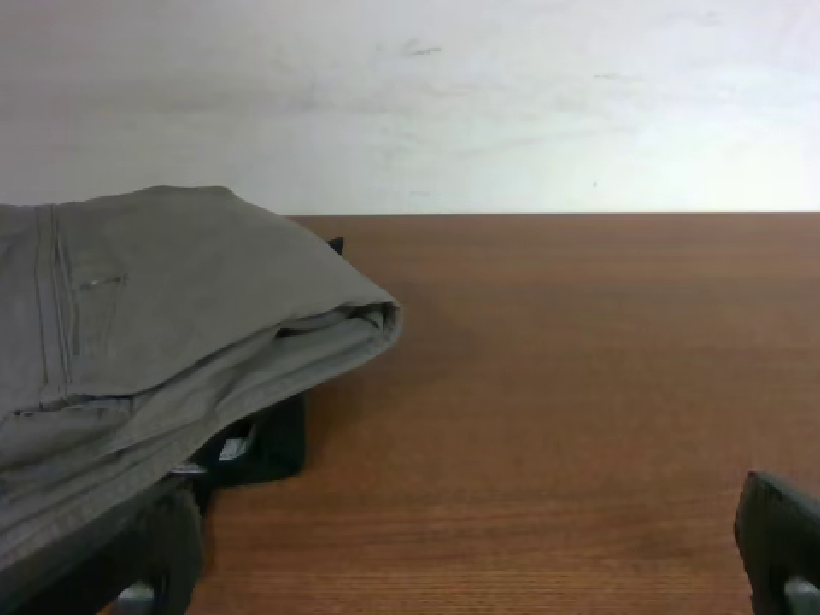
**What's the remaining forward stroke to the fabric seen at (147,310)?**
Still 20.5 centimeters.

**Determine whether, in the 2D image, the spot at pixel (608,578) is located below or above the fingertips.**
In the 2D image, the spot at pixel (608,578) is below the fingertips.

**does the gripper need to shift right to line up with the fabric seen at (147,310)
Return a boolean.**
false

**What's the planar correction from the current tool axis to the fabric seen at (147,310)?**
Go 18.1 centimeters left and 6.4 centimeters down.

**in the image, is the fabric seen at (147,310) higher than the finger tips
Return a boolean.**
True.

